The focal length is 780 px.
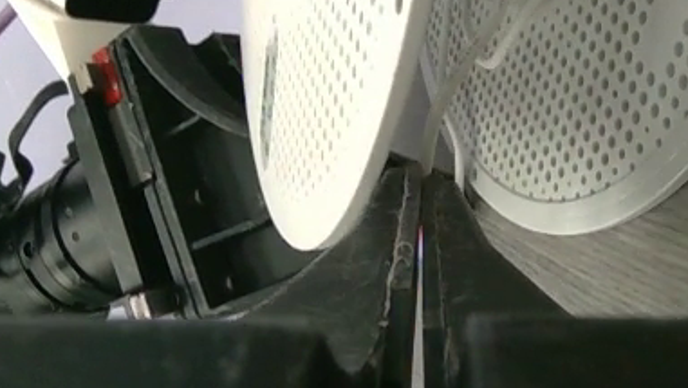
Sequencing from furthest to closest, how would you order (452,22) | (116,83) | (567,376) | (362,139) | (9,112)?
1. (9,112)
2. (116,83)
3. (452,22)
4. (362,139)
5. (567,376)

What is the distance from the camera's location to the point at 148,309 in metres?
0.253

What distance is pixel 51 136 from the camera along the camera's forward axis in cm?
66.8

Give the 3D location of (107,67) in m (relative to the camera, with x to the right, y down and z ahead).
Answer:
(-0.079, -0.043, 0.270)

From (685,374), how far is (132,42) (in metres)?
0.251

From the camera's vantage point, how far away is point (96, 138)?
263 mm

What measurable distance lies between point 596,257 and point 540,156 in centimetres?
3.4

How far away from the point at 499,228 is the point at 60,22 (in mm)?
167

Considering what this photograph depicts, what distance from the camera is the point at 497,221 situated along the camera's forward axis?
8.90 inches

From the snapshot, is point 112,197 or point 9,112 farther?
point 9,112

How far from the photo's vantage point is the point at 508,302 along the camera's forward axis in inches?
3.35

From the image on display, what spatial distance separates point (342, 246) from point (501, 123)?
0.127 m

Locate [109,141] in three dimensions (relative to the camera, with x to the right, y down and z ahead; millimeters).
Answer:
(-76, -18, 266)

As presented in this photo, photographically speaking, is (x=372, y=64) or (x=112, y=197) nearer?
(x=372, y=64)

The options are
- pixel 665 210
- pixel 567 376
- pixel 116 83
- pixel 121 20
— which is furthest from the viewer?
pixel 121 20

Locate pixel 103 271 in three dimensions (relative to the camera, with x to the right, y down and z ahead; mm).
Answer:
(-82, 26, 287)

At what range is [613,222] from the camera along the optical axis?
168 millimetres

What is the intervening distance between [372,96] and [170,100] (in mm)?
164

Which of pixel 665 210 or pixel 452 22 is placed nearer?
pixel 665 210

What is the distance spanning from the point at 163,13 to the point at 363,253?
65.3 cm

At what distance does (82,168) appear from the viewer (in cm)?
28.7

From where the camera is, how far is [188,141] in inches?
10.35

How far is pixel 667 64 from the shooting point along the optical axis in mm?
146
